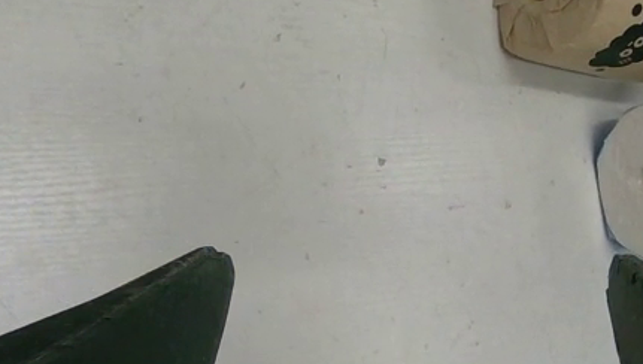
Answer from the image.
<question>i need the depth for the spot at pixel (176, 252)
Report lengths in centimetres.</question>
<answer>31.2 cm</answer>
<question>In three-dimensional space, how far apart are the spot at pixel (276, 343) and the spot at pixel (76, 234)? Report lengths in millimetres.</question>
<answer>103 mm</answer>
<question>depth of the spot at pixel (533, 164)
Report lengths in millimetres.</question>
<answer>412 mm</answer>
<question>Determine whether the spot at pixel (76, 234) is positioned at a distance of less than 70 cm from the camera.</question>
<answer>yep</answer>
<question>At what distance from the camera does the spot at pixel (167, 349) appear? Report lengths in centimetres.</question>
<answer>12.2 cm</answer>
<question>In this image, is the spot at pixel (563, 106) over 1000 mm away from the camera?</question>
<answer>nope</answer>
